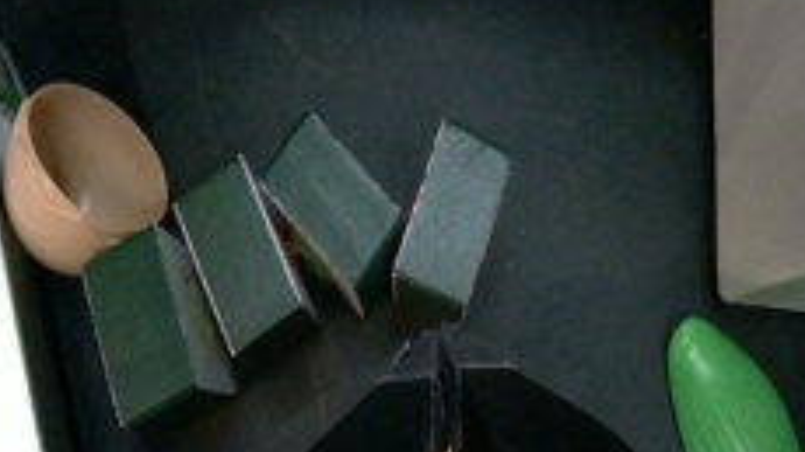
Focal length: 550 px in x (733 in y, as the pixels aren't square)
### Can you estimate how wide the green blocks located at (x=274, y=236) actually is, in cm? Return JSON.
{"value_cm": 2.2}

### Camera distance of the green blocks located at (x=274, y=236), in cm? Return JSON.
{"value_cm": 14.6}

